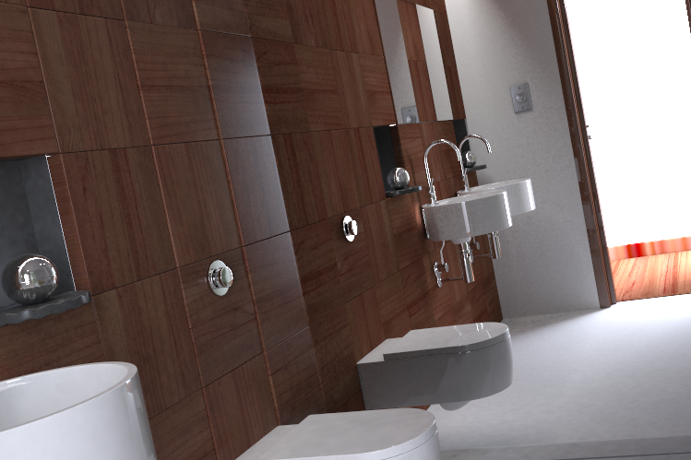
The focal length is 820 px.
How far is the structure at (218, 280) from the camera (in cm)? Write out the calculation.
Edges: (220, 260), (220, 296)
Physical size: about 9.9 cm
Size in pixels = 296 - 260 = 36 px
Distance = focal length * physical size / size in pixels = 820 * 9.9 / 36 = 225.5 cm
